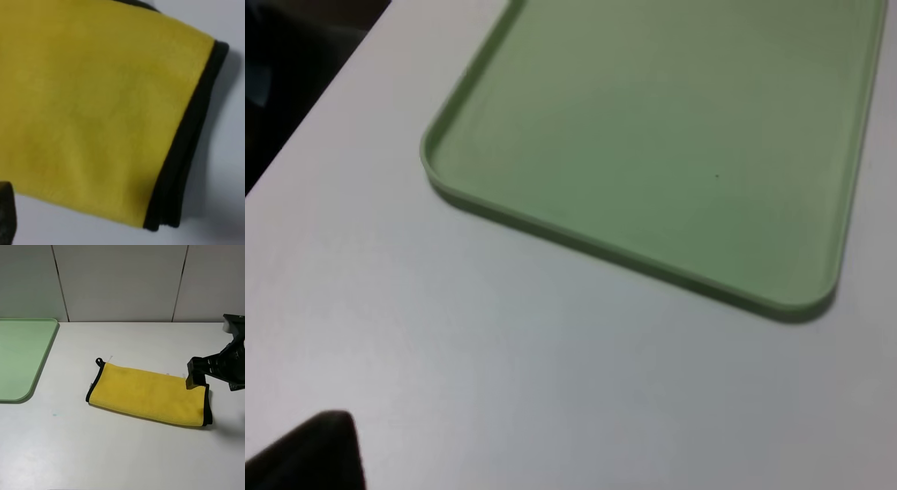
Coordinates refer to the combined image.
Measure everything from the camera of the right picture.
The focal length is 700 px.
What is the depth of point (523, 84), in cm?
46.5
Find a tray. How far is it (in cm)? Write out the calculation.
Position in the image: (672, 129)
Edge pixels: (454, 92), (858, 165)
Size in the image = √((858 - 454)² + (165 - 92)²) = 411 px
Physical size ≈ 26.2 cm
Depth = focal length × physical size / size in the image = 700 × 26.2 / 411 = 44.6 cm
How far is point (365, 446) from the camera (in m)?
0.34
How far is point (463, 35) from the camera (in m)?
0.48
